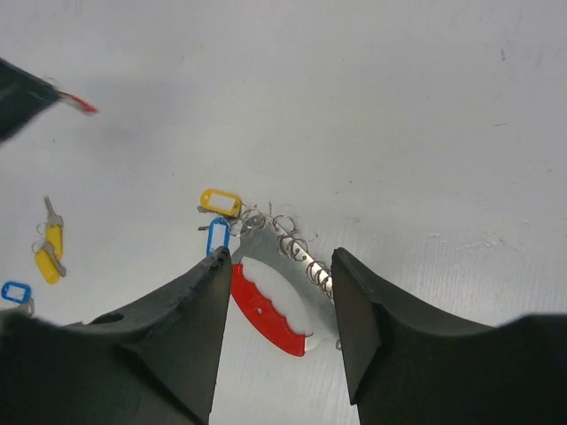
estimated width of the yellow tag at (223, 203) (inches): 0.9
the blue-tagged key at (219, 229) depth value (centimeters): 36.9
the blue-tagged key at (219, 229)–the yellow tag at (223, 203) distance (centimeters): 2.9
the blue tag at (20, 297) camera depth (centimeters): 42.9
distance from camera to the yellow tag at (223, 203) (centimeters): 37.3
